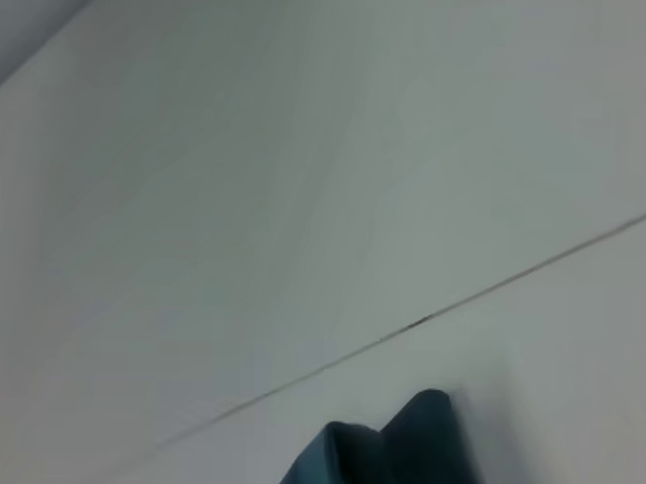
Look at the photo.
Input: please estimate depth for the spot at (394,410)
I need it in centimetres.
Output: 50.1 cm.
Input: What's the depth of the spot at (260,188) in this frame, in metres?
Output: 0.696 m.
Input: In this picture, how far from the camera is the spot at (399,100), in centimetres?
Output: 62.3 cm.
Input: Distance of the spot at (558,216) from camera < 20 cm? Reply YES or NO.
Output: NO.
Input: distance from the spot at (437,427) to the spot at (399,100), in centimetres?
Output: 22.7 cm.
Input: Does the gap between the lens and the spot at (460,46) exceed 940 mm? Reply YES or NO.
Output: NO.
